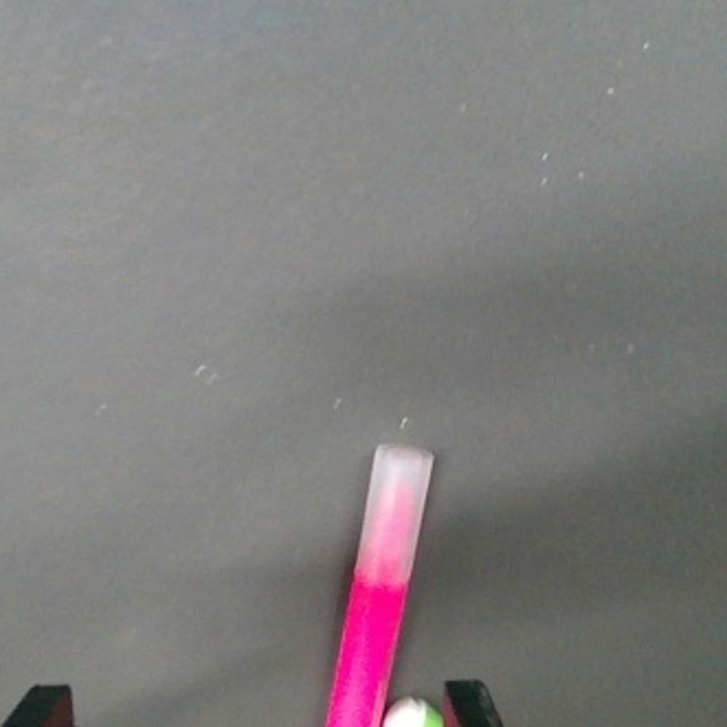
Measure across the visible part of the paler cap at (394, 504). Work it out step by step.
Actual size ≈ 3.8 cm
Edges: (380, 583), (405, 447)
Size in pixels = √((405 − 380)² + (583 − 447)²) = 138 px
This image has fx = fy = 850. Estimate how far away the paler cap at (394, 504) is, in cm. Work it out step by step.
Distance from the camera = focal length × actual size / size in pixels = 850 × 3.8 / 138 = 23.4 cm
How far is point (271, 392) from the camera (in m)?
0.229
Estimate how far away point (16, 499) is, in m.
0.237
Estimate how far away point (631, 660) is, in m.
0.253
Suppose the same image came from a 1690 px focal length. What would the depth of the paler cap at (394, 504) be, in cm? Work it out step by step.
Distance from the camera = focal length × actual size / size in pixels = 1690 × 3.8 / 138 = 46.5 cm
